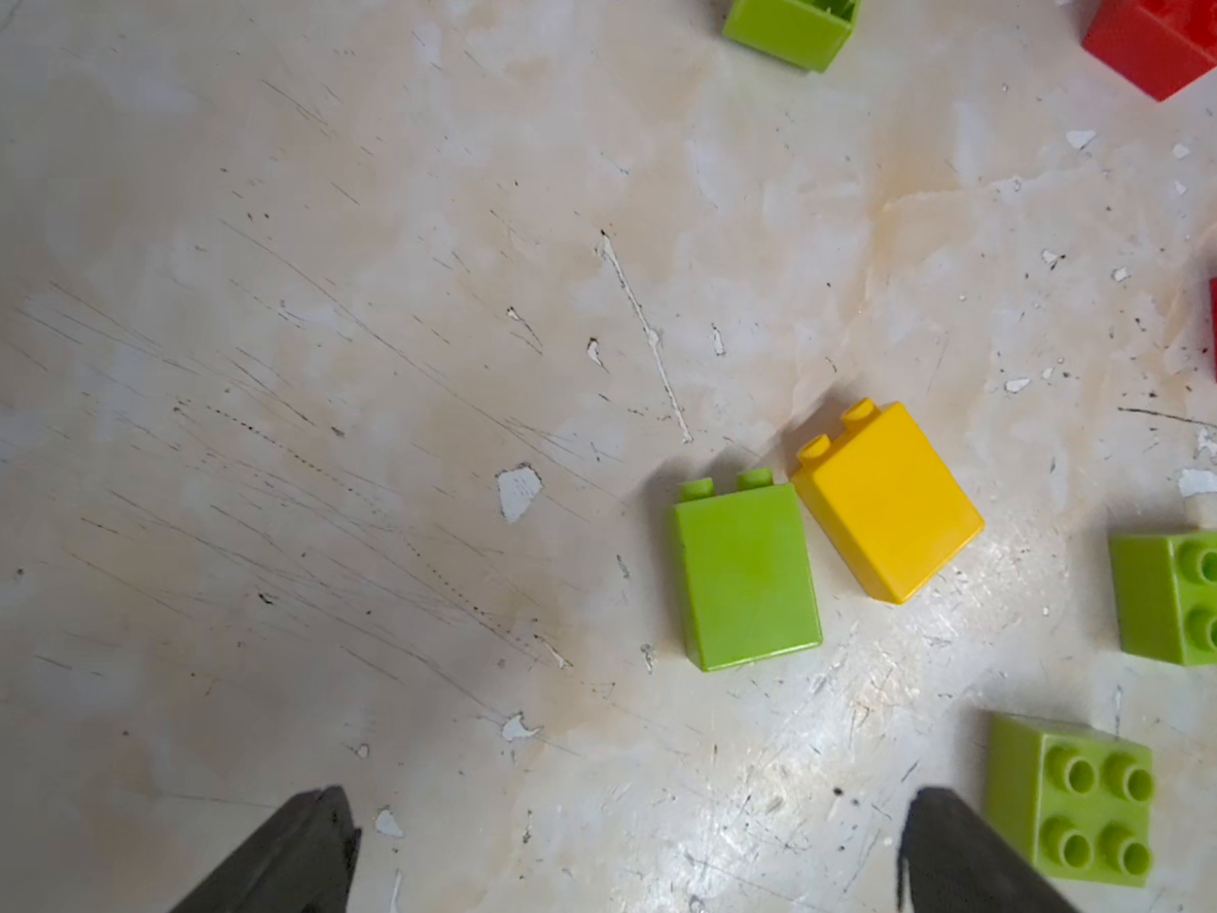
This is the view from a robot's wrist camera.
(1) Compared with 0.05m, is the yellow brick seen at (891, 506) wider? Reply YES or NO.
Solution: NO
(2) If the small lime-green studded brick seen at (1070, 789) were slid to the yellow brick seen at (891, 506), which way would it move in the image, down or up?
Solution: Up
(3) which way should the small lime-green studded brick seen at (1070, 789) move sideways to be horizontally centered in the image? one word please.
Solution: Left
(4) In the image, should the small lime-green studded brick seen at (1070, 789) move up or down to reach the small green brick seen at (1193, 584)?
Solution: Up
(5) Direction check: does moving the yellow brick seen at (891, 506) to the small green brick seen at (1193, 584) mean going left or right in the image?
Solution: Right
